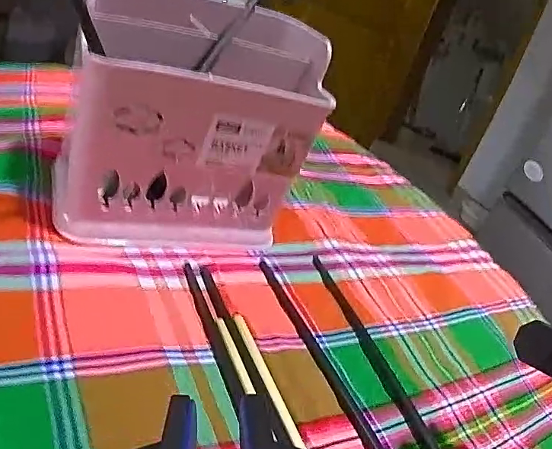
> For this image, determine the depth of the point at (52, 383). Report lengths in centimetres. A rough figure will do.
about 17 centimetres
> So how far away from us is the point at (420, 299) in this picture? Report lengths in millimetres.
about 330 millimetres
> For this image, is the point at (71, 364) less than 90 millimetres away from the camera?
no
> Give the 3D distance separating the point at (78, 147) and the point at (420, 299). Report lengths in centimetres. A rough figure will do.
about 25 centimetres
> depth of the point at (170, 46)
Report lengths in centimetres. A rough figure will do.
about 25 centimetres
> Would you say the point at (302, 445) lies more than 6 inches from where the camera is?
yes
